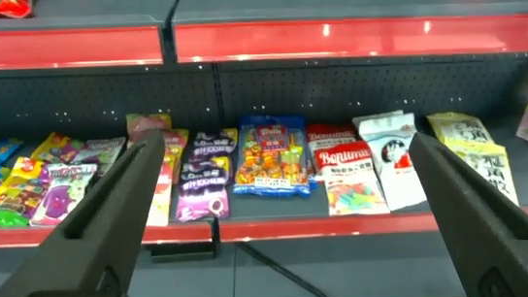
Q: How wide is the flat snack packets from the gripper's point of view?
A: 15.5 cm
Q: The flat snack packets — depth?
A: 69.7 cm
